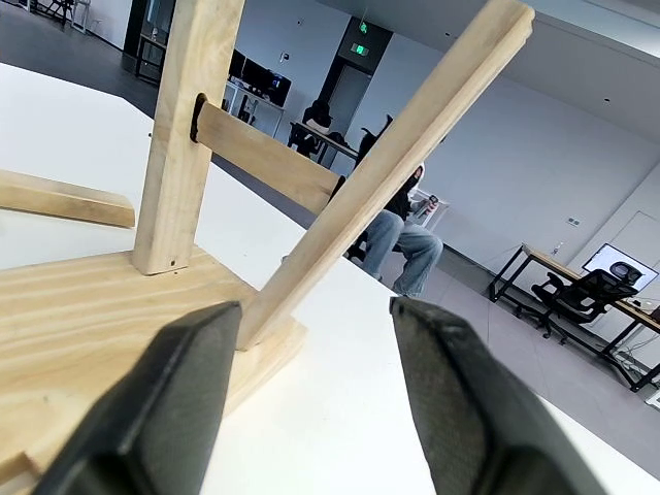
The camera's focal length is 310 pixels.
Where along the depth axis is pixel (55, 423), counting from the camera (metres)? 0.135 metres, roughly.
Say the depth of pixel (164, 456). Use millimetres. I'd estimate 57 millimetres.
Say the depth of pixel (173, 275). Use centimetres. It's about 24.6 centimetres away.
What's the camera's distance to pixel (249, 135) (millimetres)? The depth is 191 millimetres.
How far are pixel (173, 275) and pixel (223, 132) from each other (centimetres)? About 11.8 centimetres, straight-line.
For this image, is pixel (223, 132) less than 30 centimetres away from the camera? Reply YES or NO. YES.
